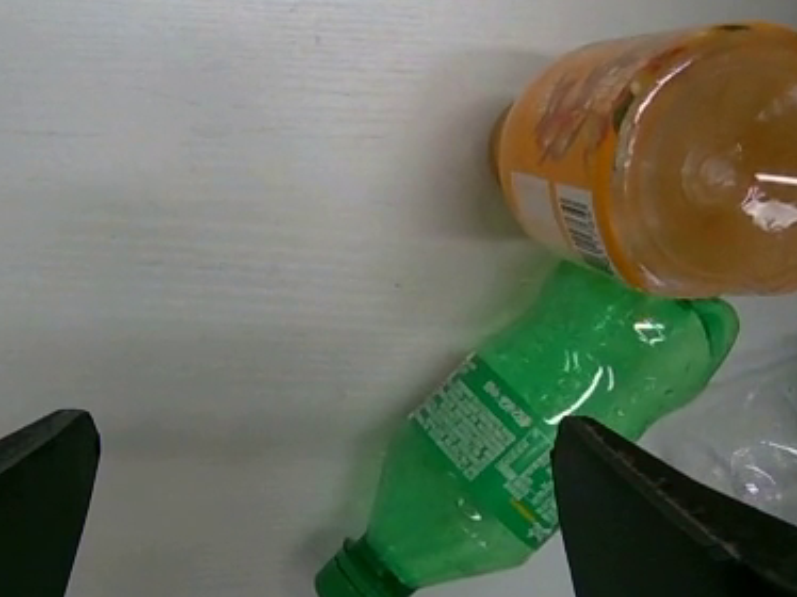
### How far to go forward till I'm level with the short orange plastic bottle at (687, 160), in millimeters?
59 mm.

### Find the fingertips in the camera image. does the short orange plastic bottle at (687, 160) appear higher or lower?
Higher.

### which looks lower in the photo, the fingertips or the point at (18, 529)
The point at (18, 529).

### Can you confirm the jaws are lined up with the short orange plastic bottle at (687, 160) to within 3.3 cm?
No.

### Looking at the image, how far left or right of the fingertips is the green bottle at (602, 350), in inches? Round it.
Right by 3 in.

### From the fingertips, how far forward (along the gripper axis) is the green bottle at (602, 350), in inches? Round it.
3 in.

